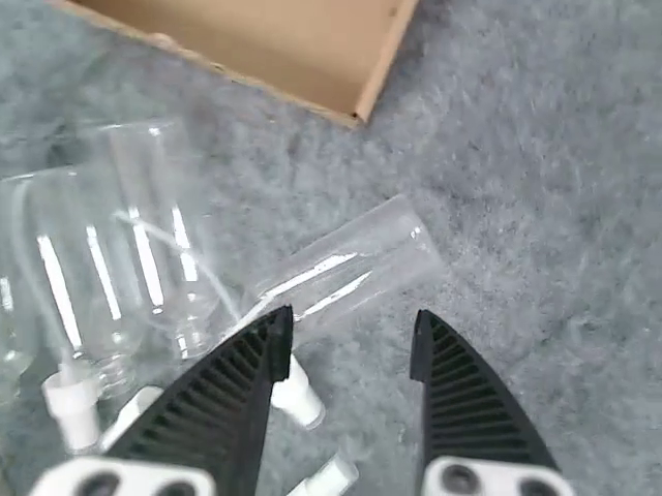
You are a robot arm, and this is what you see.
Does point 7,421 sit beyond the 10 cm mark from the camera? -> yes
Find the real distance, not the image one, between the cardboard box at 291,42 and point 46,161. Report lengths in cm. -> 14.3 cm
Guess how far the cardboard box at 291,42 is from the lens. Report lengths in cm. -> 24.0 cm
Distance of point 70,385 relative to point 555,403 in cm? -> 26.5 cm
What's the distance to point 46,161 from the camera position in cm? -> 24.6 cm
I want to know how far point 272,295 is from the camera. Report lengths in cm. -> 25.3 cm
